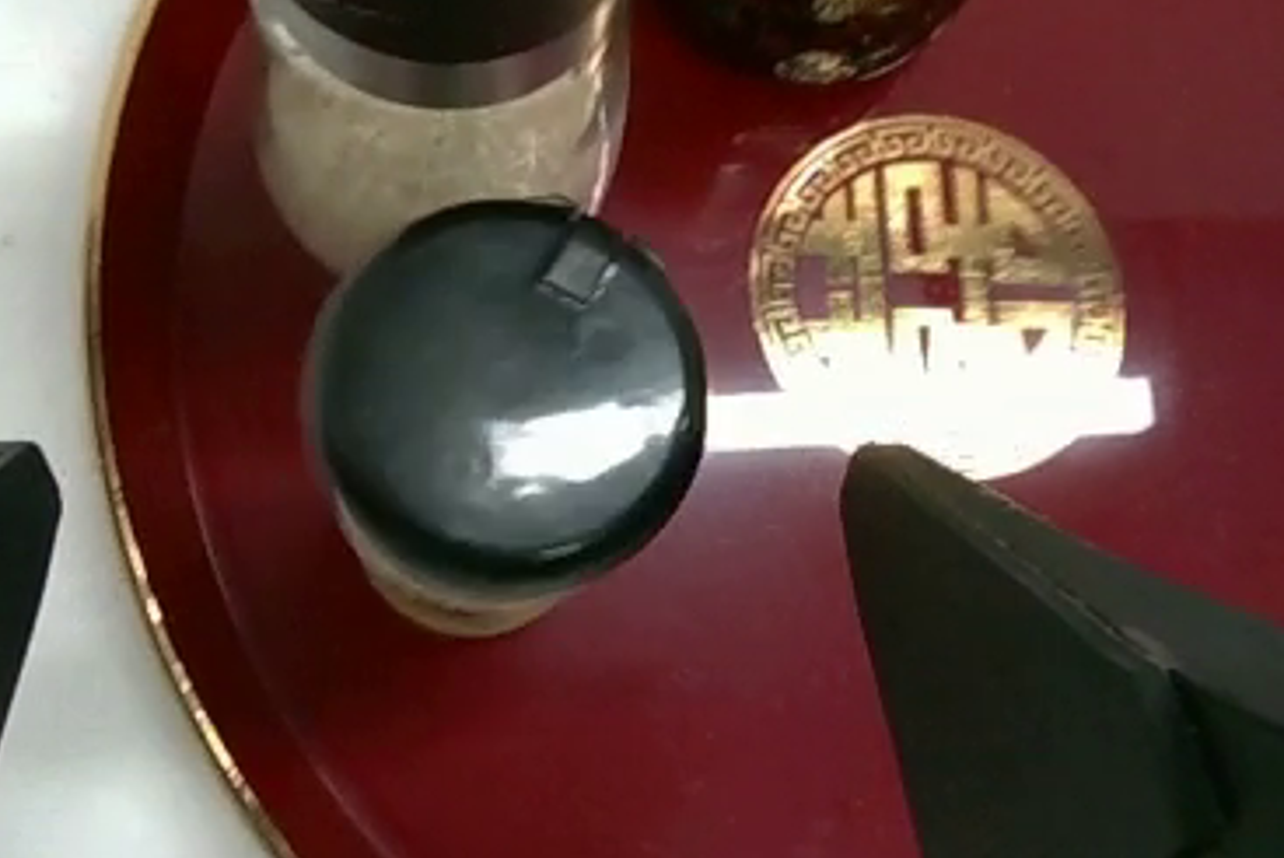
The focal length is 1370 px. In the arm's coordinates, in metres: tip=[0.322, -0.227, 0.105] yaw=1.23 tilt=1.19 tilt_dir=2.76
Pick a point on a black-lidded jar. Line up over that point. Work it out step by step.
Black-lidded jar: at (505, 372)
Where the gripper would land: (441, 476)
Offset right in the image ≈ 0.005 m
Offset up in the image ≈ 0.006 m
Image right, in the arm's axes = (cos(yaw), sin(yaw)) = (cos(1.23), sin(1.23)) = (0.334, 0.942)
Image up, in the arm's axes = (-sin(yaw), cos(yaw)) = (-0.942, 0.334)
Move = offset right × image right + offset up × image up = 0.005 × (0.334, 0.942) + 0.006 × (-0.942, 0.334) = (-0.004, 0.007) m
Target = tip + move = (0.322, -0.227) + (-0.004, 0.007) = (0.318, -0.220) m
Length of the move = √((-0.004)² + 0.007²) = 0.008 m
Lined up before moving (within 0.02 m)? 0.008 < 0.02, so yes
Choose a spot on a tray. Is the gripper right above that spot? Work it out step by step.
Tray: at (1261, 145)
Where the gripper would land: (441, 476)
Offset right in the image ≈ 0.164 m
Offset up in the image ≈ 0.084 m
Image right, in the arm's axes = (cos(yaw), sin(yaw)) = (cos(1.23), sin(1.23)) = (0.334, 0.942)
Image up, in the arm's axes = (-sin(yaw), cos(yaw)) = (-0.942, 0.334)
Move = offset right × image right + offset up × image up = 0.164 × (0.334, 0.942) + 0.084 × (-0.942, 0.334) = (-0.024, 0.183) m
Target = tip + move = (0.322, -0.227) + (-0.024, 0.183) = (0.298, -0.044) m
Length of the move = √((-0.024)² + 0.183²) = 0.185 m
Lined up (within 0.02 m)? 0.185 ≥ 0.02, so no
